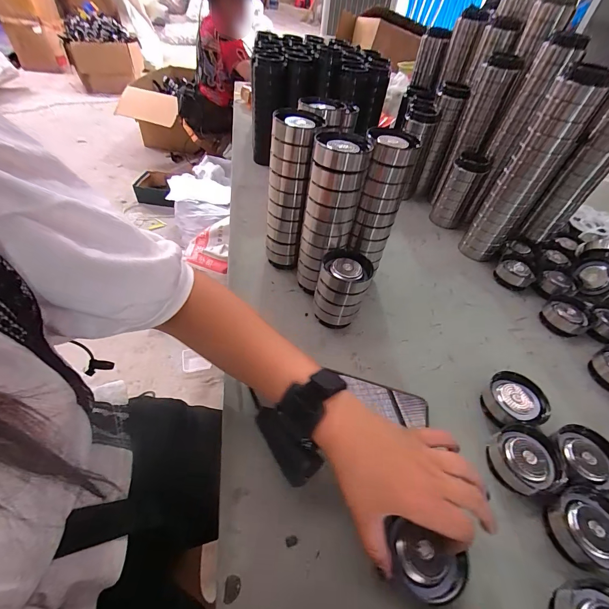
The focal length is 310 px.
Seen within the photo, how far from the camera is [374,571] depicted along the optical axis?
0.863 feet

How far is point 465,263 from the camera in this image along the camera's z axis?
0.57 meters

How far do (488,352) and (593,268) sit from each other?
10.99 inches

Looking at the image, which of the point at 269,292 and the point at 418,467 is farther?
the point at 269,292

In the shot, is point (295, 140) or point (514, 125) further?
point (514, 125)

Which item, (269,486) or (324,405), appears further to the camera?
(269,486)

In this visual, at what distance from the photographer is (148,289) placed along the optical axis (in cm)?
23.8

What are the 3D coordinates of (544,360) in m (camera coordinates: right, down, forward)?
(0.338, 0.079, 0.437)

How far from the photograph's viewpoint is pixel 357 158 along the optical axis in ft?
1.07

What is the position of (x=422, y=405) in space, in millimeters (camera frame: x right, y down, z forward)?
(142, 122, 374)

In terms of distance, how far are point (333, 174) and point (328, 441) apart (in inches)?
10.49

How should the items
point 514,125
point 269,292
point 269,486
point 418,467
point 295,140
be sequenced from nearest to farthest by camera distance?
point 418,467
point 269,486
point 295,140
point 269,292
point 514,125

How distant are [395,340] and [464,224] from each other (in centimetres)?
36.3

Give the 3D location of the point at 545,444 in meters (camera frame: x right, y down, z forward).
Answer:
(0.248, 0.144, 0.320)

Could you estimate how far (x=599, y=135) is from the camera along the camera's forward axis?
0.45 meters

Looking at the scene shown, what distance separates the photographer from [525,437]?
330 millimetres

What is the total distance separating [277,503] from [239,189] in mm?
609

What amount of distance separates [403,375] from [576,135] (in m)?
0.39

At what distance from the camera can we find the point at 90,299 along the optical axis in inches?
8.44

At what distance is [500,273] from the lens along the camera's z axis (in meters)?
0.54

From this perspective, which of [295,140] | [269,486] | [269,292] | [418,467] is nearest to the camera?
[418,467]

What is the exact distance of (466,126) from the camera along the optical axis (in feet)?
1.94

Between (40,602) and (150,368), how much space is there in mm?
914
